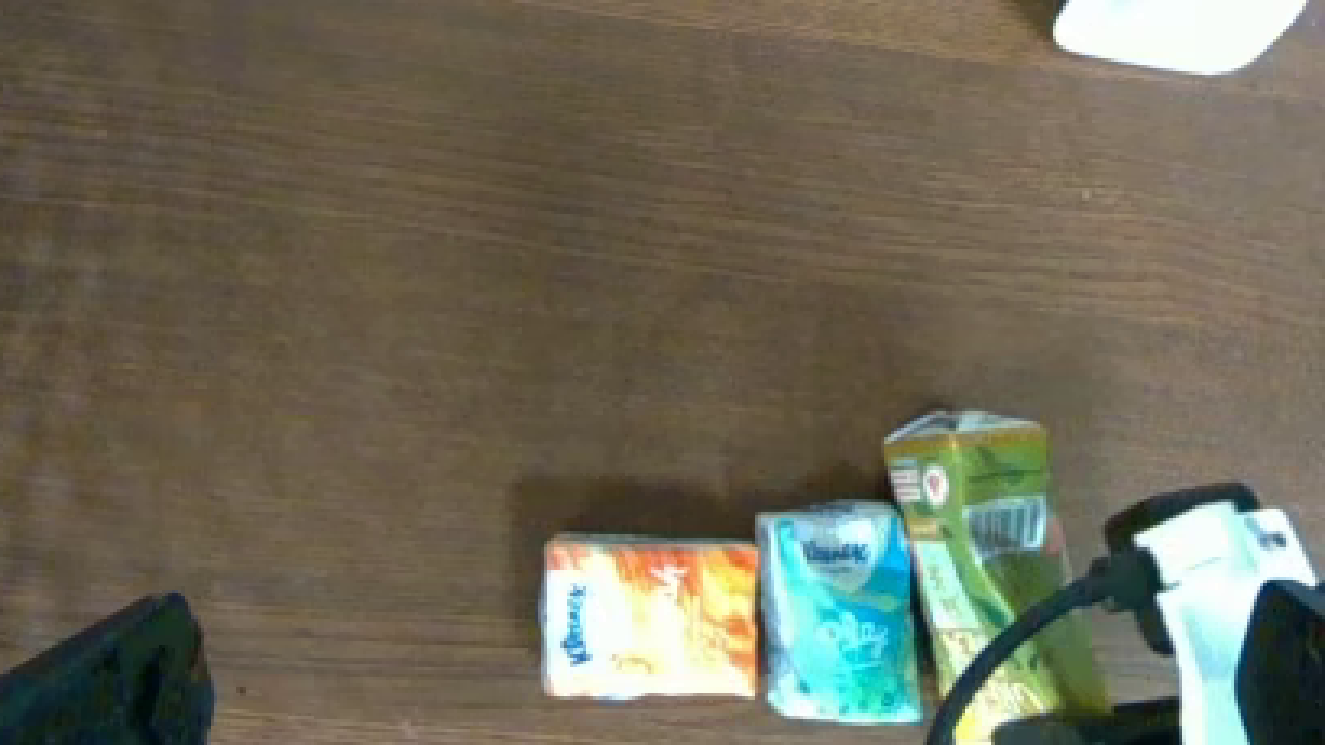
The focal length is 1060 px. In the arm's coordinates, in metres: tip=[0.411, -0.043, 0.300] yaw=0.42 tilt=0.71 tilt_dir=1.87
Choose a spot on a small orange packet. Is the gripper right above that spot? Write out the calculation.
Small orange packet: pixel (646, 597)
Spot straight below the gripper: (651, 570)
Gap right in the picture ≈ -0.001 m
Gap up in the picture ≈ -0.009 m
Picture right, in the arm's axes = (cos(yaw), sin(yaw)) = (cos(0.42), sin(0.42)) = (0.913, 0.408)
Picture up, in the arm's axes = (-sin(yaw), cos(yaw)) = (-0.408, 0.913)
Move = gap right × picture right + gap up × picture up = -0.001 × (0.913, 0.408) + (-0.009) × (-0.408, 0.913) = (0.003, -0.009) m
Goal = tip + move = (0.411, -0.043) + (0.003, -0.009) = (0.414, -0.052) m
Length of the move = √(0.003² + (-0.009)²) = 0.009 m
Lined up (within 0.02 m)? 0.009 < 0.02, so yes
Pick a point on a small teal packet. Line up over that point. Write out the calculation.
Small teal packet: pixel (834, 578)
Spot straight below the gripper: (651, 570)
Gap right in the picture ≈ 0.065 m
Gap up in the picture ≈ -0.003 m
Picture right, in the arm's axes = (cos(yaw), sin(yaw)) = (cos(0.42), sin(0.42)) = (0.913, 0.408)
Picture up, in the arm's axes = (-sin(yaw), cos(yaw)) = (-0.408, 0.913)
Move = gap right × picture right + gap up × picture up = 0.065 × (0.913, 0.408) + (-0.003) × (-0.408, 0.913) = (0.061, 0.024) m
Goal = tip + move = (0.411, -0.043) + (0.061, 0.024) = (0.472, -0.019) m
Length of the move = √(0.061² + 0.024²) = 0.066 m
Lined up already (within 0.02 m)? 0.066 ≥ 0.02, so no
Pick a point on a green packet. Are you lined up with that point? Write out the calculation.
Green packet: pixel (970, 471)
Spot straight below the gripper: (651, 570)
Gap right in the picture ≈ 0.109 m
Gap up in the picture ≈ 0.033 m
Picture right, in the arm's axes = (cos(yaw), sin(yaw)) = (cos(0.42), sin(0.42)) = (0.913, 0.408)
Picture up, in the arm's axes = (-sin(yaw), cos(yaw)) = (-0.408, 0.913)
Move = gap right × picture right + gap up × picture up = 0.109 × (0.913, 0.408) + 0.033 × (-0.408, 0.913) = (0.086, 0.075) m
Goal = tip + move = (0.411, -0.043) + (0.086, 0.075) = (0.497, 0.032) m
Length of the move = √(0.086² + 0.075²) = 0.114 m
Lined up (within 0.02 m)? 0.114 ≥ 0.02, so no
